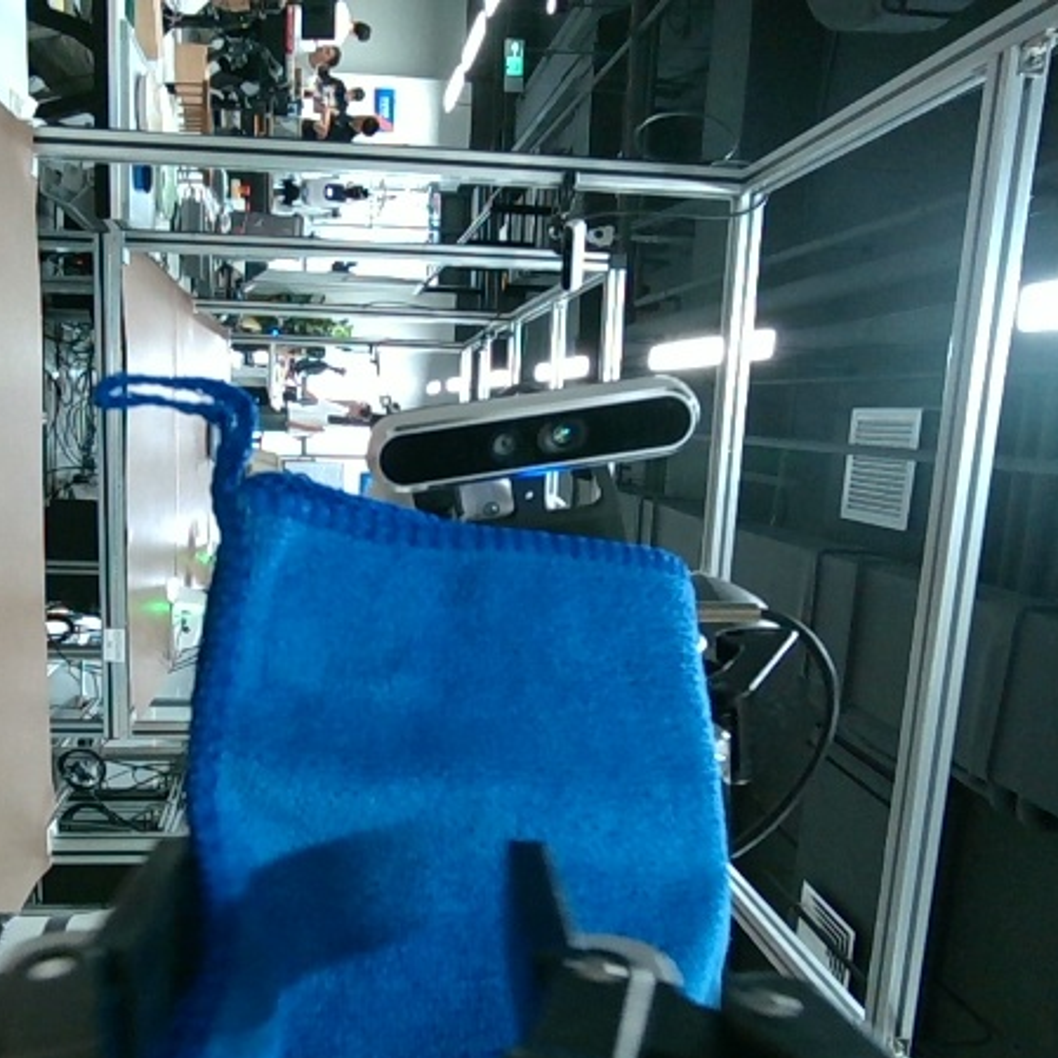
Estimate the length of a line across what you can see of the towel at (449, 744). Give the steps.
Actual size ~ 9.5 cm
Opposite edges: (193, 757), (710, 732)
Size in pixels = sqrt((710 - 193)**2 + (757 - 732)**2) = 518 px
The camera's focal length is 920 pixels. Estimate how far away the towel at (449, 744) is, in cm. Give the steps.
Distance from the camera = focal length * actual size / size in pixels = 920 * 9.5 / 518 = 16.9 cm
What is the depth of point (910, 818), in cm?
98.1
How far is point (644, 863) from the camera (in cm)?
16.1
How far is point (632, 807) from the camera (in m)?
0.165
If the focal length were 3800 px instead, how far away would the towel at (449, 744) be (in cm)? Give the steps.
Distance from the camera = focal length * actual size / size in pixels = 3800 * 9.5 / 518 = 69.7 cm
